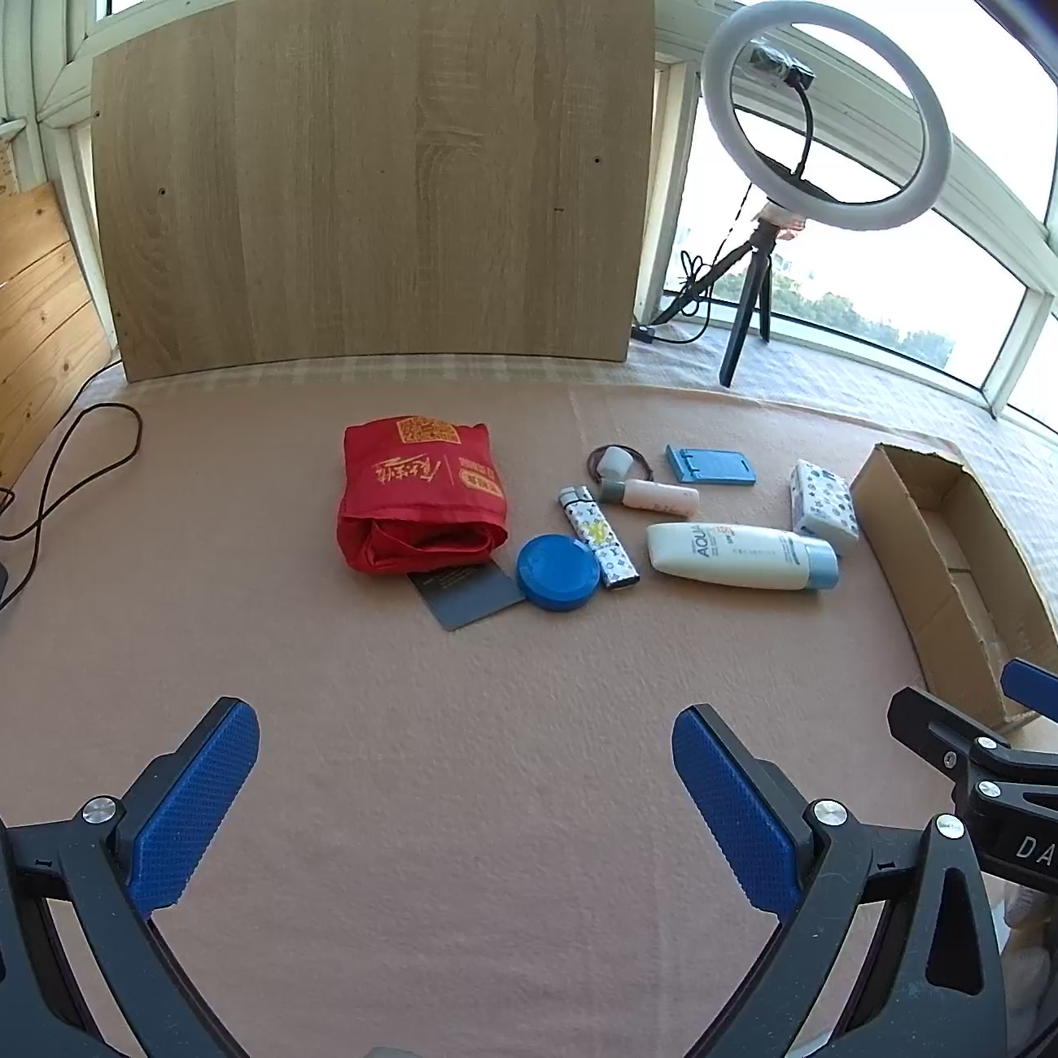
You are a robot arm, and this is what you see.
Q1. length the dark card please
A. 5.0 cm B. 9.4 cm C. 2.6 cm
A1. A.

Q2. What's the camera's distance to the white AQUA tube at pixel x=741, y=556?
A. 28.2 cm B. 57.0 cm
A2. A.

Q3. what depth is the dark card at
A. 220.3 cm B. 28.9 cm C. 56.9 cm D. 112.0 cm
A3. B.

